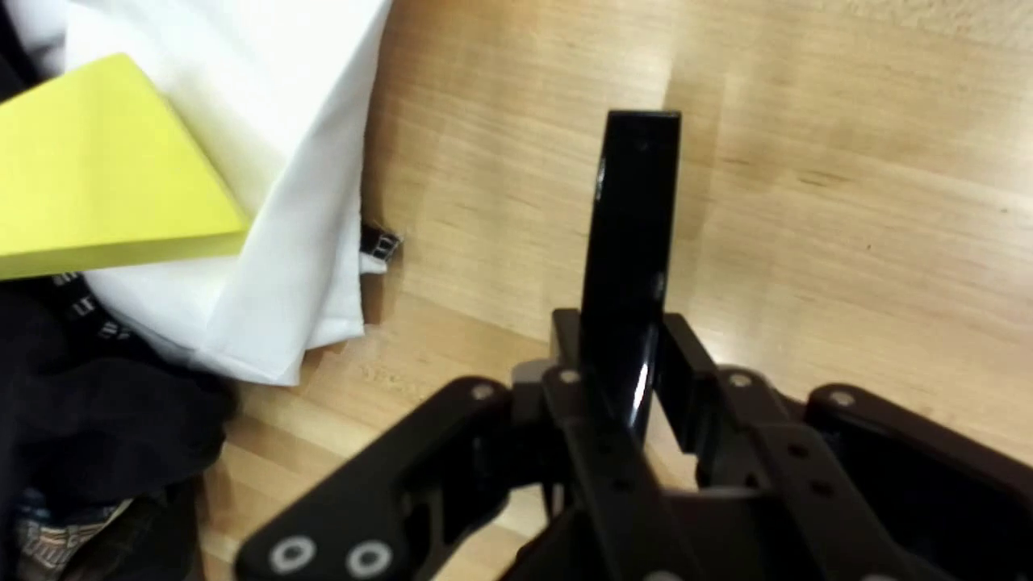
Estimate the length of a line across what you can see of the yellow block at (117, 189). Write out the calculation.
Actual span ≈ 7.0 cm
Edges: (104, 58), (126, 265)
Span in the image = √((126 - 104)² + (265 - 58)²) = 208 px
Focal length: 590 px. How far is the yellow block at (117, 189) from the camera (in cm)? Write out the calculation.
Distance from the camera = focal length × actual span / span in the image = 590 × 7.0 / 208 = 19.9 cm
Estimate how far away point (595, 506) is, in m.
0.081
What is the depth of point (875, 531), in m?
0.076
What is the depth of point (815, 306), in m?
0.198
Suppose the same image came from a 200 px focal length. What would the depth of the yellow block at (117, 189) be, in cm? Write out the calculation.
Distance from the camera = focal length × actual span / span in the image = 200 × 7.0 / 208 = 6.7 cm
